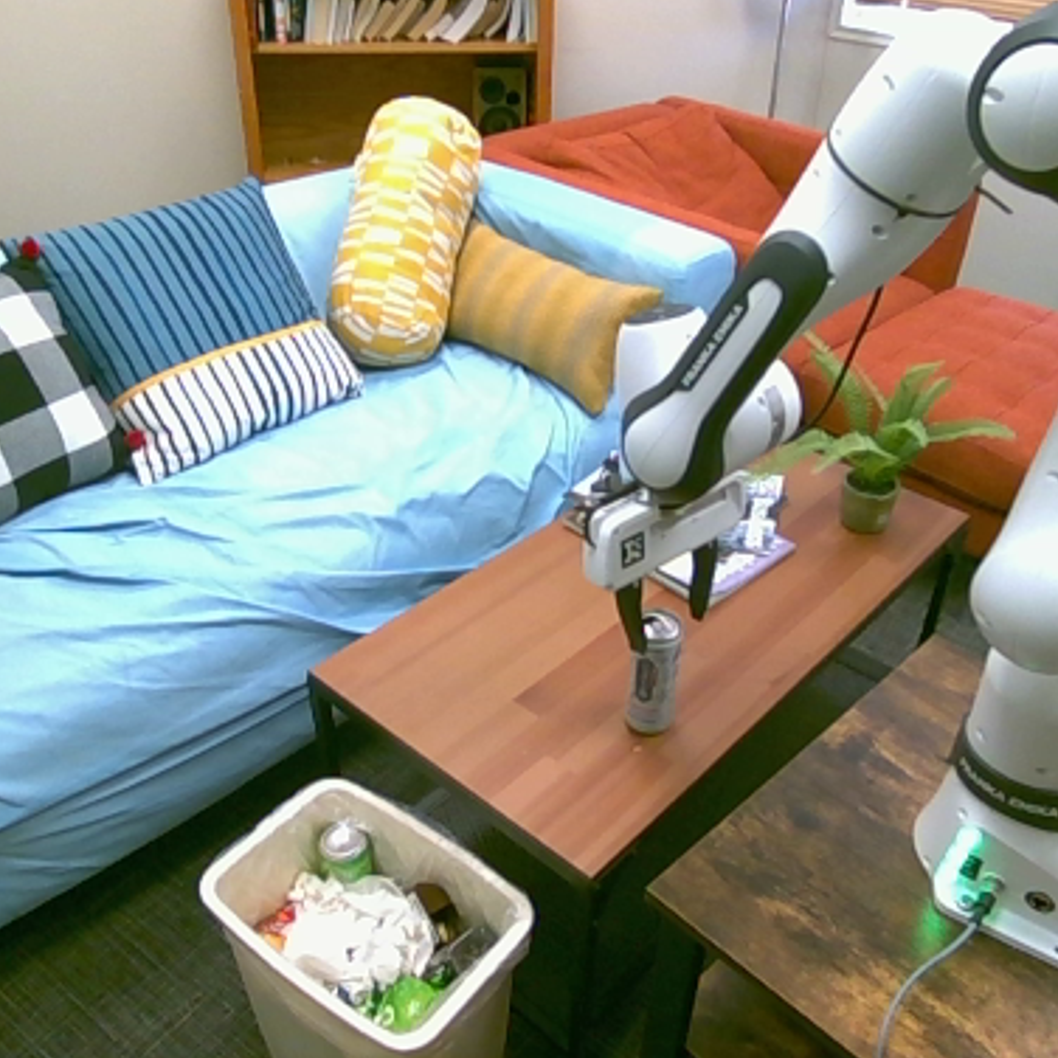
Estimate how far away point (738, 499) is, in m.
1.149
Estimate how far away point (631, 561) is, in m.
1.076
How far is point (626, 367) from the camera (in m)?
1.014
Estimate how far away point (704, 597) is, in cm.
118.0
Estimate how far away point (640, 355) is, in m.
0.999
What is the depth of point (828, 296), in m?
0.803
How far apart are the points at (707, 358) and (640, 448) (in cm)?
9.9
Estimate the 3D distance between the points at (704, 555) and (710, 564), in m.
0.016
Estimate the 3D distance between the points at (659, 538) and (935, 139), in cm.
46.7
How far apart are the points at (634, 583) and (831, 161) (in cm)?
45.5
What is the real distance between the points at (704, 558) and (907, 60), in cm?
54.9
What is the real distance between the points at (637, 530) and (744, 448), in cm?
17.2
